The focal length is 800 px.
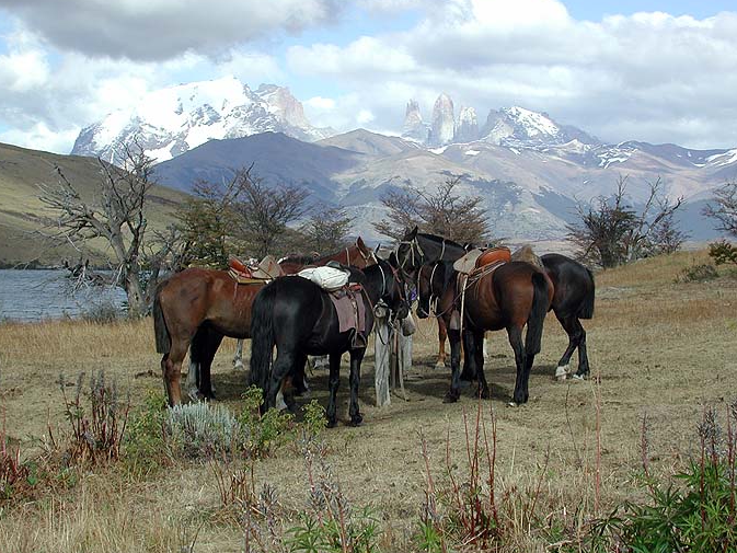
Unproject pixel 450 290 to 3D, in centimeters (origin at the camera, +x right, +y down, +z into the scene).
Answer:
(115, 20, 1122)

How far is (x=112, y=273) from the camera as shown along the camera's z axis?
26.0 m

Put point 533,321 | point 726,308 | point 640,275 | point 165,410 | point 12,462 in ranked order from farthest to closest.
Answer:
point 640,275 > point 726,308 > point 533,321 > point 165,410 > point 12,462

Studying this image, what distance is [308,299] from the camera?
922 cm

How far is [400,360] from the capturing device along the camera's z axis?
36.4ft

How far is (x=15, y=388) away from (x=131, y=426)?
5.06 metres

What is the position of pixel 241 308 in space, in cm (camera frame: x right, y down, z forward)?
(-168, 42, 1063)

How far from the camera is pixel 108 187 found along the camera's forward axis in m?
25.7

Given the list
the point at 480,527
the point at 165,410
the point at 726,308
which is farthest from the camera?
the point at 726,308

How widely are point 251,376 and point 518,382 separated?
10.9 ft

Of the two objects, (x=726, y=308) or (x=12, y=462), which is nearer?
(x=12, y=462)

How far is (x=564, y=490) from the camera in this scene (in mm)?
5504

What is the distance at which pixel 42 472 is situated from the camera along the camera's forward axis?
21.8ft

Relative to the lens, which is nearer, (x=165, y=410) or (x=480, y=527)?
(x=480, y=527)

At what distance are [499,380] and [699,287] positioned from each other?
1946 centimetres

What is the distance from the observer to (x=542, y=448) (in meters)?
7.27

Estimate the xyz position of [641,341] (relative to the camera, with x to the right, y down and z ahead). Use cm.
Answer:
(521, 123, 1535)

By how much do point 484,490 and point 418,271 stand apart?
6580 mm

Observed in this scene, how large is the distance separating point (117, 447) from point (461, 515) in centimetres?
379

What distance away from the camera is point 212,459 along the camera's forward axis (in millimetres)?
6763

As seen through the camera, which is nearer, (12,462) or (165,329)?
(12,462)

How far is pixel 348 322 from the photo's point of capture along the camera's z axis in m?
9.48

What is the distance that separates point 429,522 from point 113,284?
23428 mm
